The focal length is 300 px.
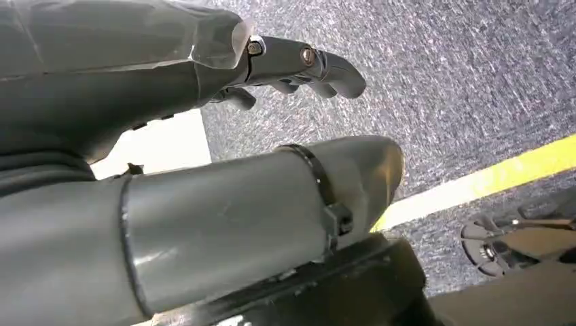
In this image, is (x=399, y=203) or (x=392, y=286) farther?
(x=399, y=203)

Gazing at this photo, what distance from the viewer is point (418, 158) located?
24.00 inches

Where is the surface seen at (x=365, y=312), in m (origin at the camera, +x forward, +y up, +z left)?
(0.076, -0.038, -0.020)

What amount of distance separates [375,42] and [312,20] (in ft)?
0.748

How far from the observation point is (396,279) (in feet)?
0.278

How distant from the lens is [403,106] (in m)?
0.633

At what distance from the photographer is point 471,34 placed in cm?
53.0

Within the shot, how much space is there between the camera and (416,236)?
2.015 feet

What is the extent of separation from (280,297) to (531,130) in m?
0.563

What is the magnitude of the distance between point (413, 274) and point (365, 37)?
0.706 m

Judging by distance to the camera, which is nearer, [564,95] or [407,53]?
[564,95]

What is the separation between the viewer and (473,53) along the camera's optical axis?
20.76 inches

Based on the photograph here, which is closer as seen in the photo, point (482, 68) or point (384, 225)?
point (482, 68)

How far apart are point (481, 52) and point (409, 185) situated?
279 mm

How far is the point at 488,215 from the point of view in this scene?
504mm

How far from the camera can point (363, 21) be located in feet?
2.289

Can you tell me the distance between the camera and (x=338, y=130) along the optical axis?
765mm

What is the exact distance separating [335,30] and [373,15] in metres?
0.109

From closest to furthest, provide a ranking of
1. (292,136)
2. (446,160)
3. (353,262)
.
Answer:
(353,262) → (446,160) → (292,136)

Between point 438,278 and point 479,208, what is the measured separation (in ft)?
0.537

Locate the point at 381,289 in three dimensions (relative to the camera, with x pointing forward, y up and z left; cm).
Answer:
(8.0, -3.4, -2.6)

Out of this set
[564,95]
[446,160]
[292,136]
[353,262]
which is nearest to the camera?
[353,262]

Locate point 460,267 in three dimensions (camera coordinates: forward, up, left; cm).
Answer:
(54.9, -19.2, -32.6)
